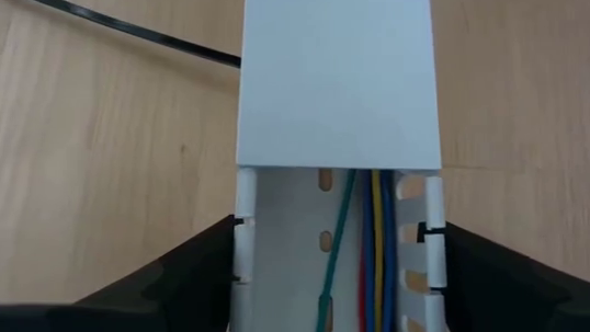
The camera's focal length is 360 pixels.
the smooth white cover located at (339, 67) fingertip range: 4.9 cm
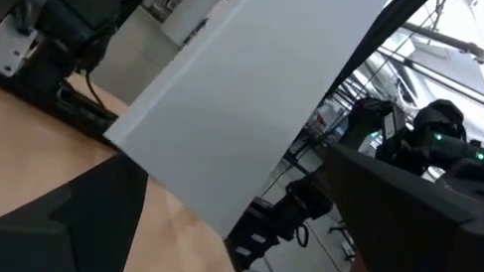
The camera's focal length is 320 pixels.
the strip fingertip range: 3.4 cm
